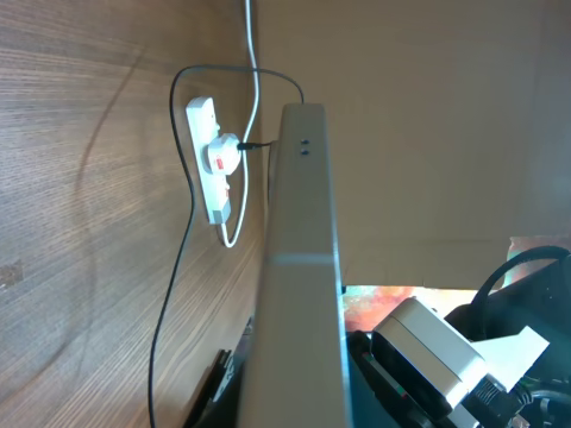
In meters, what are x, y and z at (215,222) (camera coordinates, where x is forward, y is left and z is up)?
(0.641, 0.114, -0.015)

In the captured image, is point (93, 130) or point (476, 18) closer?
point (93, 130)

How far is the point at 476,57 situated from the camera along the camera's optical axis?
0.847 m

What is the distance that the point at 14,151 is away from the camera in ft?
0.890

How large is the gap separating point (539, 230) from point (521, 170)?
0.170 m

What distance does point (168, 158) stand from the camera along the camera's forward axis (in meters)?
0.490

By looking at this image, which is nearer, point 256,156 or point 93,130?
point 93,130

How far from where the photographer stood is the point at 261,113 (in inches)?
37.36

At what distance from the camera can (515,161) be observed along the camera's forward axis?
2.976ft

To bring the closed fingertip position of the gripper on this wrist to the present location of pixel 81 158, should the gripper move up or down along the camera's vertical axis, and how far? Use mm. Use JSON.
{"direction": "up", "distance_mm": 81}

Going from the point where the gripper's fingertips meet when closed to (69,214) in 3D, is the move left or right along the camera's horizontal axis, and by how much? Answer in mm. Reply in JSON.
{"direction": "left", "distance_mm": 182}

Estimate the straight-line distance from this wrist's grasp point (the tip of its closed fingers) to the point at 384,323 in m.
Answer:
0.078

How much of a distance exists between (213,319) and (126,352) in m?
0.266

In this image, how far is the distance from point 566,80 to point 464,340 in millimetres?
955

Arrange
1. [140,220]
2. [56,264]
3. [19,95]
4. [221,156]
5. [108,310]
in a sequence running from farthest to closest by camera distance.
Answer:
[221,156]
[140,220]
[108,310]
[56,264]
[19,95]

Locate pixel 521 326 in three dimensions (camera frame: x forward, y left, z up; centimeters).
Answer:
(20.3, -12.9, -6.1)

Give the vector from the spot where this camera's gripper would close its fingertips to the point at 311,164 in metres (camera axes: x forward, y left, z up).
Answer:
(0.015, -0.004, 0.048)

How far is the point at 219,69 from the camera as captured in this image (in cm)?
64.0

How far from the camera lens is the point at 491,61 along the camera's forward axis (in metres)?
0.845

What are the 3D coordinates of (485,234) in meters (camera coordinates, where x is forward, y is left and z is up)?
(0.980, -0.523, -0.054)

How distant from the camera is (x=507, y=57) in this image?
83.8cm

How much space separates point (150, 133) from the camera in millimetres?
445

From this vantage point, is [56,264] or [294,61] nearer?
[56,264]

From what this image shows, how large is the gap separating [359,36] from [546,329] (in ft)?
2.694

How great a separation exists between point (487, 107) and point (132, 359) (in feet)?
2.896

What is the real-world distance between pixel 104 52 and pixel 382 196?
757 millimetres

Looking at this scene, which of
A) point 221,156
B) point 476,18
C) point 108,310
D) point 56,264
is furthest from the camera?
point 476,18
